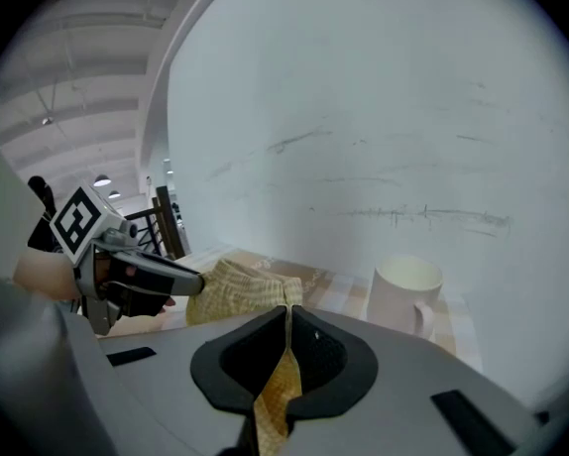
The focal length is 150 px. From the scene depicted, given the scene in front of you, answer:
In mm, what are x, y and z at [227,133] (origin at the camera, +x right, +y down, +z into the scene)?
(-177, -295, 408)

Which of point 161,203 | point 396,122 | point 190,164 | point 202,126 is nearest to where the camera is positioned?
point 396,122

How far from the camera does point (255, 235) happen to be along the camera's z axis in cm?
44.9

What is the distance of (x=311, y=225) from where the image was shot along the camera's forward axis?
1.032 feet

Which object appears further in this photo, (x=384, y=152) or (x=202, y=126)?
(x=202, y=126)

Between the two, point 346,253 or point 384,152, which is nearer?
point 384,152

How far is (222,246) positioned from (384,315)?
57.4 centimetres

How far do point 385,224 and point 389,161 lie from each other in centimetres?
10.3

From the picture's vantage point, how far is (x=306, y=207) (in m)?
0.311

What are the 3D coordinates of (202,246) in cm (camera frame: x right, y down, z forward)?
(-47.3, 10.3, 80.1)

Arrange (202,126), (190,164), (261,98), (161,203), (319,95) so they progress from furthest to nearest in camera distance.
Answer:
(161,203) → (190,164) → (202,126) → (261,98) → (319,95)

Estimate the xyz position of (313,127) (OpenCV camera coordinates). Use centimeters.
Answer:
(5.4, -19.1, 25.1)

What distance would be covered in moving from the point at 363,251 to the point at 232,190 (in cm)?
41.2

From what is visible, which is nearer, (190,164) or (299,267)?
(299,267)

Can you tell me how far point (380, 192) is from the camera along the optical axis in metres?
0.215

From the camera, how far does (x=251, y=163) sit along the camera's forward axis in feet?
1.240

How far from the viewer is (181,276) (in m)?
0.140

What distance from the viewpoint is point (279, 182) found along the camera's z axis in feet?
1.113

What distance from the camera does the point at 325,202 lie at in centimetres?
28.2

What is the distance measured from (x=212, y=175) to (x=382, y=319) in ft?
2.062

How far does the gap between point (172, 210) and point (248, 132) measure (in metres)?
1.966

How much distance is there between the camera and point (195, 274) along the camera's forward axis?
0.525ft

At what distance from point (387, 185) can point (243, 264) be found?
1.263 ft
